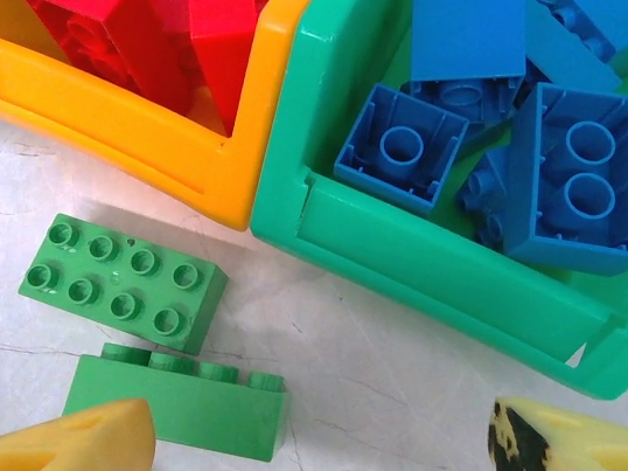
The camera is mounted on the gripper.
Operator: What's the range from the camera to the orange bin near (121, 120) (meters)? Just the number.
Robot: 0.149
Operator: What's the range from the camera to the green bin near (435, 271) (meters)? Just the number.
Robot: 0.133
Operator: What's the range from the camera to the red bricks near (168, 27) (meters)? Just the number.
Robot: 0.165
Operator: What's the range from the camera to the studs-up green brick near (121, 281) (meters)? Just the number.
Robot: 0.157
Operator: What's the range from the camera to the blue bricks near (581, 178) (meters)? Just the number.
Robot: 0.122
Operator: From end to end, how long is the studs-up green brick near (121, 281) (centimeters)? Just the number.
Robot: 6.5
